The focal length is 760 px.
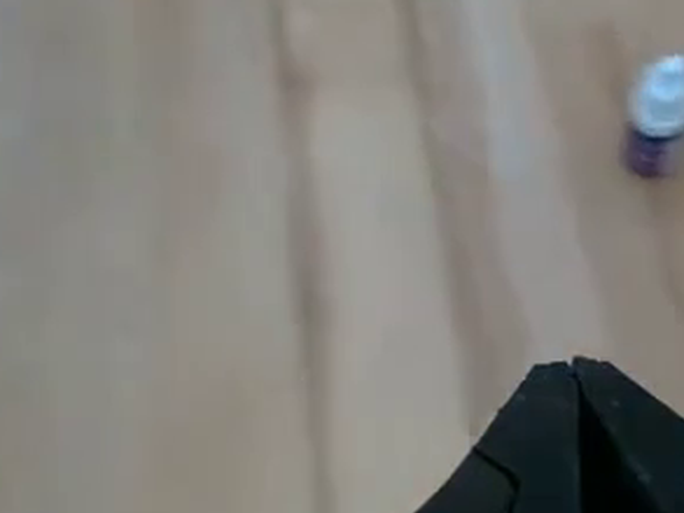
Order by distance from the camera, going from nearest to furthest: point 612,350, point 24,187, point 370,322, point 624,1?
1. point 612,350
2. point 370,322
3. point 624,1
4. point 24,187

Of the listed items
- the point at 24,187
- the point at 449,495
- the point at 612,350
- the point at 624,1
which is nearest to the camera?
the point at 449,495

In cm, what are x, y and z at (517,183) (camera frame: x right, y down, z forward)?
(5.9, -2.5, 24.9)

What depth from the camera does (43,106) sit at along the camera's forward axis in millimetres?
307

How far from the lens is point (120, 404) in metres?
0.250

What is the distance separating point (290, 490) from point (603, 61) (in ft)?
0.588

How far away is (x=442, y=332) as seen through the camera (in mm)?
234

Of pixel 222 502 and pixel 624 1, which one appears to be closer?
pixel 222 502

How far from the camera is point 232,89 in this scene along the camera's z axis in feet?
0.955

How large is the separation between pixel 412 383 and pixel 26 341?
0.126 metres

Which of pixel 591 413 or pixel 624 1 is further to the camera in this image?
pixel 624 1

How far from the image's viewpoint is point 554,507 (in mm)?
62

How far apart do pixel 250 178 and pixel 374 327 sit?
72 mm

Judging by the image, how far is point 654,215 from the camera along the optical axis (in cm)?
23.3

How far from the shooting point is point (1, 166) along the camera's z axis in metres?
0.299

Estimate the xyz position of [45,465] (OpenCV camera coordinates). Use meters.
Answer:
(-0.086, 0.062, 0.247)

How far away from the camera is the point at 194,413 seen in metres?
0.242

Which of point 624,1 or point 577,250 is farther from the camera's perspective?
point 624,1

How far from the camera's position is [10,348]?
10.49 inches

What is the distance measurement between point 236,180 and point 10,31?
0.407 ft

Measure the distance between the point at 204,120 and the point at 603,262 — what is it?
0.498 ft

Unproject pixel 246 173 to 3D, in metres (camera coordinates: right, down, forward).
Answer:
(-0.032, -0.029, 0.274)
